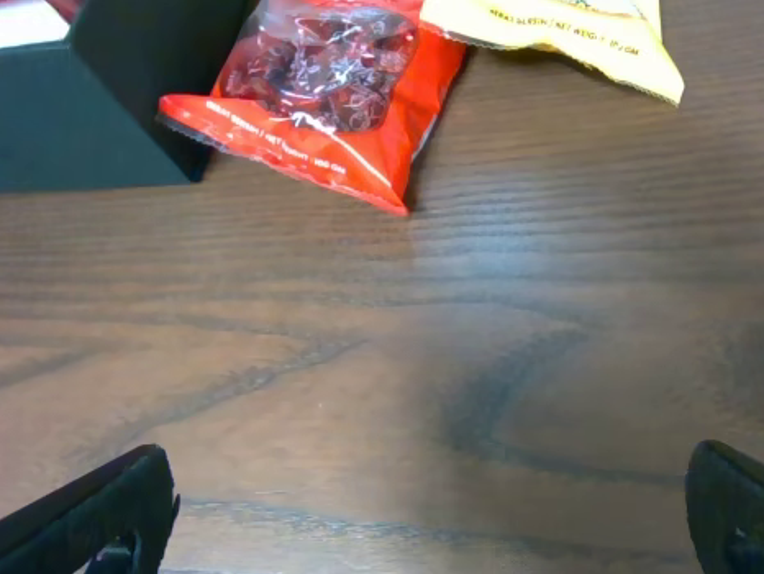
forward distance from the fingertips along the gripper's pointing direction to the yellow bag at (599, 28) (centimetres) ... 16.2
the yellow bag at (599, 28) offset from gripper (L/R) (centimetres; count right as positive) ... 6.9
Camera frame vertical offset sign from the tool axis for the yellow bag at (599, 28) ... up
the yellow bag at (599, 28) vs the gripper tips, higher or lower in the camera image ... higher
